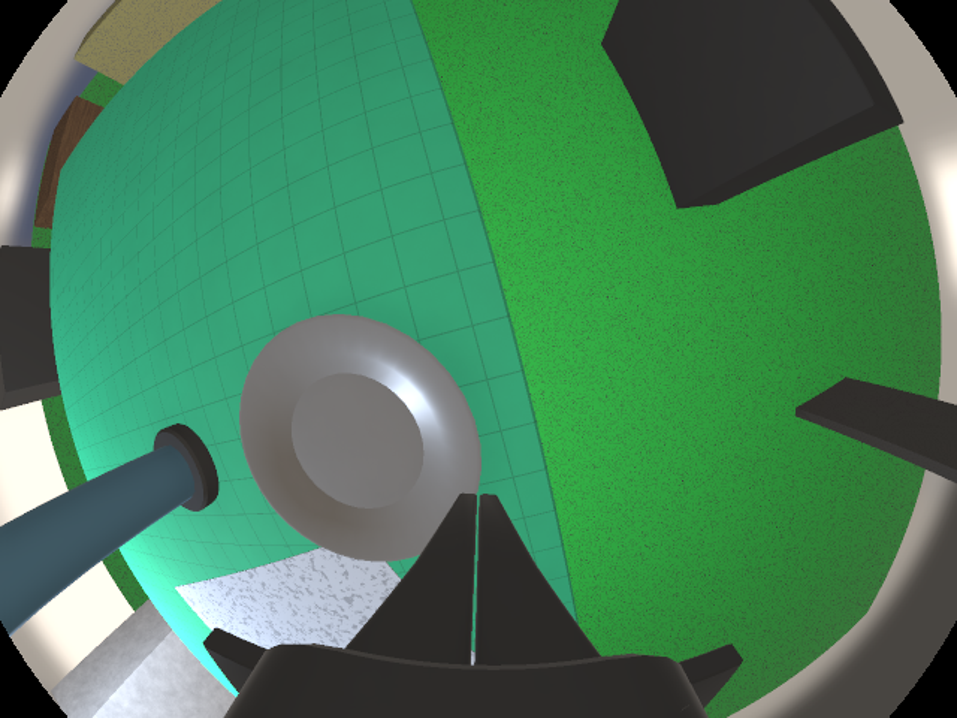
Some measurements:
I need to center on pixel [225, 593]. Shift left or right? left
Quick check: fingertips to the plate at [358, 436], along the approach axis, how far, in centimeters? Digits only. 10.3
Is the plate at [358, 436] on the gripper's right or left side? left
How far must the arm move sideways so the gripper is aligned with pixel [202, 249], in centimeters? 24.6 to the left
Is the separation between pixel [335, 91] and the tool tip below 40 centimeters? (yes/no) yes
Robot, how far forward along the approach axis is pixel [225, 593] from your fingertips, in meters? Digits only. 0.117
